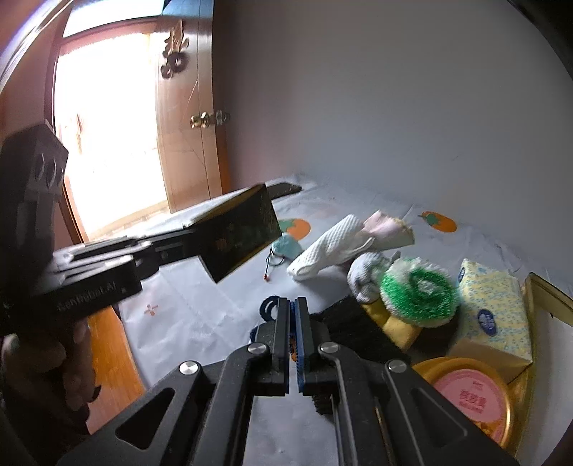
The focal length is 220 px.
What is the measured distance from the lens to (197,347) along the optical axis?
0.179 metres

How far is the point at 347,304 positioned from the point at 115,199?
296.9cm

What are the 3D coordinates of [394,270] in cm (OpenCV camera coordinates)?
(8.3, 1.9, 16.0)

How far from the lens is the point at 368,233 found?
0.244 m

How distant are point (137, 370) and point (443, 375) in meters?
0.251

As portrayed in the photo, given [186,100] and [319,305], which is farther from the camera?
[186,100]

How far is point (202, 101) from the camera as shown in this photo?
68.1 cm

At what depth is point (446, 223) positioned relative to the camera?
38.8 centimetres

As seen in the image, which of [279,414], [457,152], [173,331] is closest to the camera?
[279,414]

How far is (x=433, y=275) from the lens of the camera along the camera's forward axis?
0.455 feet

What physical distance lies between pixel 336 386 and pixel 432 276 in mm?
120

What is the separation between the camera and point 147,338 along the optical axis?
7.08 inches

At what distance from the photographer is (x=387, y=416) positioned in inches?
1.95

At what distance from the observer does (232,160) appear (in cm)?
92.5

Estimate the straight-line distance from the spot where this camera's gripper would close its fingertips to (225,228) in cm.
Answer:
7.9

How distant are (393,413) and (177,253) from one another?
0.142m

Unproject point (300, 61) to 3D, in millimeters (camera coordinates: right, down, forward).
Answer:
(34, -561, 491)

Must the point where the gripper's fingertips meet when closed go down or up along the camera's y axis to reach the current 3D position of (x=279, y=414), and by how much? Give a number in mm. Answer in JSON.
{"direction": "down", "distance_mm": 89}

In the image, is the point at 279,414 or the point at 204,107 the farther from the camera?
the point at 204,107

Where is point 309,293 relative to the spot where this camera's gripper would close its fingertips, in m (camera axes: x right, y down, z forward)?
(0.021, 0.017, 0.112)

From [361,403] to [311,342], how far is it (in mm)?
35

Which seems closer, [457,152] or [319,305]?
[319,305]

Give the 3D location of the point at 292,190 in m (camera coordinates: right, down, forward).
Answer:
(0.008, -0.136, 0.525)

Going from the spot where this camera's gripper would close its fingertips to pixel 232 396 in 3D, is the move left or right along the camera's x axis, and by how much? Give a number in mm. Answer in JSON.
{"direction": "left", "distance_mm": 18}

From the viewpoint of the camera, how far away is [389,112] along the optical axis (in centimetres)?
41.1

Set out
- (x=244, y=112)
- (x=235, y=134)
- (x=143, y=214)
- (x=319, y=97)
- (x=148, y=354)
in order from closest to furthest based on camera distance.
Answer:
(x=148, y=354) → (x=319, y=97) → (x=244, y=112) → (x=235, y=134) → (x=143, y=214)

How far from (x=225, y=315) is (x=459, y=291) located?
253mm
